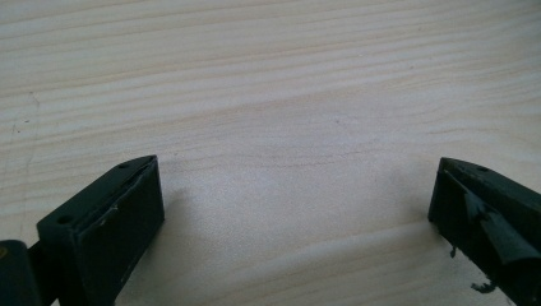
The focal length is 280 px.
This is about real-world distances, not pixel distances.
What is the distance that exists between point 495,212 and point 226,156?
102 millimetres

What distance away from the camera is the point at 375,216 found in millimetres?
125

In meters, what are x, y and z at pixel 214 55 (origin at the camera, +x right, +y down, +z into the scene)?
(-0.031, -0.055, 0.155)

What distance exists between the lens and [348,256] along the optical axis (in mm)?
119

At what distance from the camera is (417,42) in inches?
6.34

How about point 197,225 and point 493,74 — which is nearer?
point 197,225

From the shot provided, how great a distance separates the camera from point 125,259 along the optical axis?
0.248 ft

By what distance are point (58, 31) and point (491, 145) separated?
0.805ft

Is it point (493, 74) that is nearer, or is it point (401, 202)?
point (401, 202)

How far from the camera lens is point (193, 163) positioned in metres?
0.132

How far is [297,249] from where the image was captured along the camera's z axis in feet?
0.392

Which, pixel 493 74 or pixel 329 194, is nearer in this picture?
pixel 329 194

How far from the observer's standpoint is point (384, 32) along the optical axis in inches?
6.44

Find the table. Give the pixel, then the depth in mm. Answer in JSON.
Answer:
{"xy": [268, 96], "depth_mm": 146}

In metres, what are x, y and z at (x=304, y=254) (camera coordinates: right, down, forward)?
(0.014, 0.043, 0.119)

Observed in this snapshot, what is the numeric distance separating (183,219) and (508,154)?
0.526ft

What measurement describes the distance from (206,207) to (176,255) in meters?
0.023

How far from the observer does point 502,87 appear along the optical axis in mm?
151
